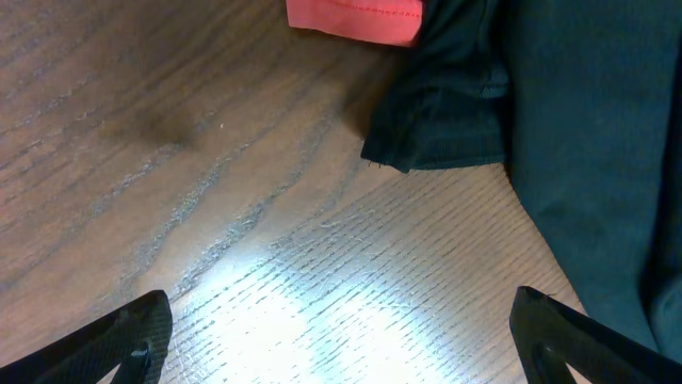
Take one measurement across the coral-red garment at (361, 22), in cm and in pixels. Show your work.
Real size ≈ 5.4 cm
Endpoints: (289, 22), (420, 22)
Apparent size = 420 − 289 = 131 px
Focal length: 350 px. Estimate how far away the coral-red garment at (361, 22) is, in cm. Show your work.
Depth = focal length × real size ÷ apparent size = 350 × 5.4 ÷ 131 = 14.4 cm
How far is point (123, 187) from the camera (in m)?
0.149
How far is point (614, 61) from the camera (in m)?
0.149
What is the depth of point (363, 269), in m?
0.177
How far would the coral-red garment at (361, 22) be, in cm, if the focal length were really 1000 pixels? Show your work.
Depth = focal length × real size ÷ apparent size = 1000 × 5.4 ÷ 131 = 41.2 cm
